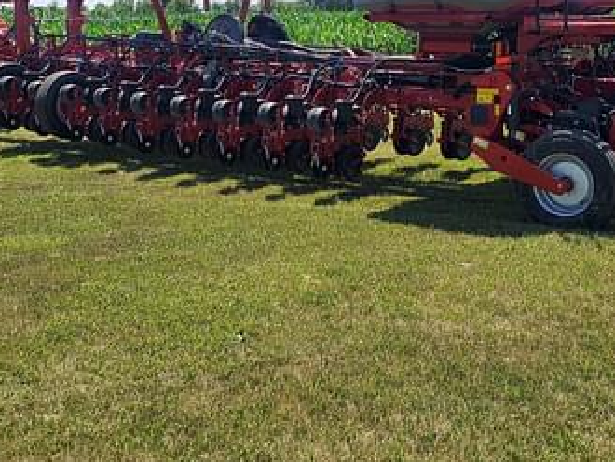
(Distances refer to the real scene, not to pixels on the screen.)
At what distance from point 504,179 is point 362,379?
5751 millimetres

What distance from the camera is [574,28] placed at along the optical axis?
312 inches

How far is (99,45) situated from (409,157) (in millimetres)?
4848

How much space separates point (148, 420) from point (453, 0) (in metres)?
5.44

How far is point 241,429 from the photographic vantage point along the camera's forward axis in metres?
4.02

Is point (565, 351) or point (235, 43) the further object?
point (235, 43)

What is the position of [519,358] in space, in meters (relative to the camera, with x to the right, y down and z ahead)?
(1.08, 0.65, 4.66)

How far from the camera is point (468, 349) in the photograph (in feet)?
15.7

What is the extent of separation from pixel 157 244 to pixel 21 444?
3125 mm

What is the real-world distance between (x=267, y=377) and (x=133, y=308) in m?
1.32

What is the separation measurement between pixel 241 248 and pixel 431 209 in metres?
2.16

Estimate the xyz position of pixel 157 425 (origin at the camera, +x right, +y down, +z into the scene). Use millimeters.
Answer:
(-649, 842, 4069)

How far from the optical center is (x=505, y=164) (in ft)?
25.8

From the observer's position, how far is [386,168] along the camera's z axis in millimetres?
10447

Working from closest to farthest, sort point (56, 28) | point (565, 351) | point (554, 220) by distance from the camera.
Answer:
point (565, 351) → point (554, 220) → point (56, 28)

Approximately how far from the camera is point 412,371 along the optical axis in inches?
179

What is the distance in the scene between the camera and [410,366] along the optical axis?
4.61 meters

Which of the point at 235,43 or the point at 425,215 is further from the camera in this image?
the point at 235,43

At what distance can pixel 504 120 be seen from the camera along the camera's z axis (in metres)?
8.24

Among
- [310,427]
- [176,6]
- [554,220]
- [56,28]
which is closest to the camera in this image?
[310,427]

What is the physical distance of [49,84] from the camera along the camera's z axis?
1197 cm

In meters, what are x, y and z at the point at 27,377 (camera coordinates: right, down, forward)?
(-1.37, 0.71, 4.60)

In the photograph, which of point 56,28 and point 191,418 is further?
point 56,28
